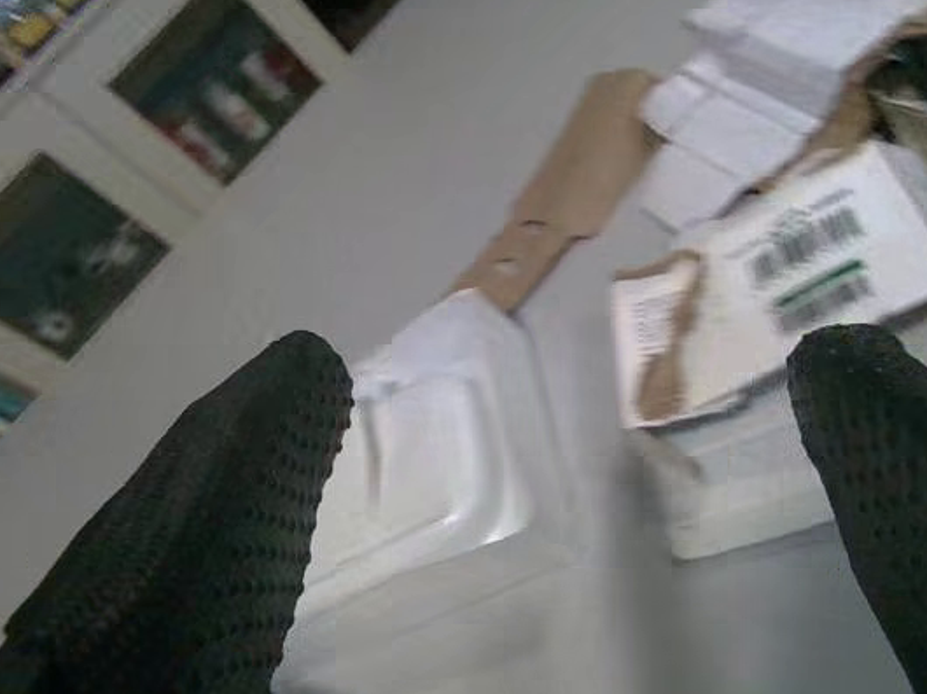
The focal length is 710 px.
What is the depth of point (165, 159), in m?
1.054
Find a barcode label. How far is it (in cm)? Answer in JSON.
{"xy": [793, 247], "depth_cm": 21.5}
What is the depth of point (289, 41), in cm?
110.1
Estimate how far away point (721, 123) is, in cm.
29.8
